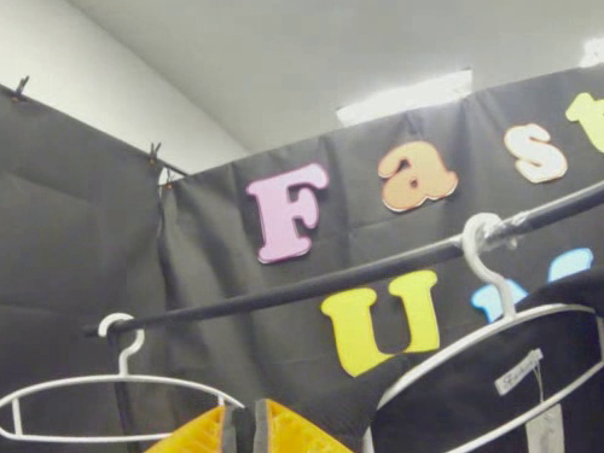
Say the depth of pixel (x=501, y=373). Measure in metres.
about 0.256 m

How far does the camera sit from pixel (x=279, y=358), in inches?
about 42.8 in

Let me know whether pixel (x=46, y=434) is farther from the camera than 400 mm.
yes

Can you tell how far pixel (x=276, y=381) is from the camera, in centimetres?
about 106.1 cm

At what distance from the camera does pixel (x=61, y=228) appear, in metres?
about 0.959 m

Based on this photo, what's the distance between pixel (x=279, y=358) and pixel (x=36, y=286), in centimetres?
about 72.0 cm

